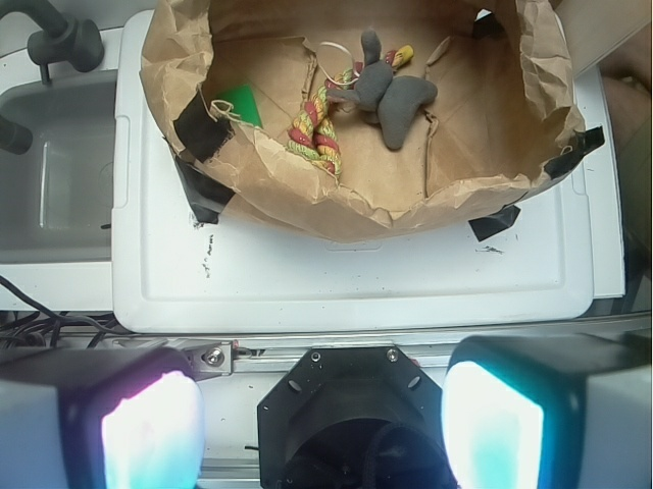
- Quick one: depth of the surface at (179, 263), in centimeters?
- 28.9 centimeters.
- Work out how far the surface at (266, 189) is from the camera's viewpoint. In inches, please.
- 6.7 inches.
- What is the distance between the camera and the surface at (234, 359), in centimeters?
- 28.2 centimeters.
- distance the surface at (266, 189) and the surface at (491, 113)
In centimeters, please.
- 22.9 centimeters.
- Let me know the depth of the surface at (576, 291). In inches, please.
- 10.5 inches.
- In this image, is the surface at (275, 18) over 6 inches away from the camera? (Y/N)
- Y.
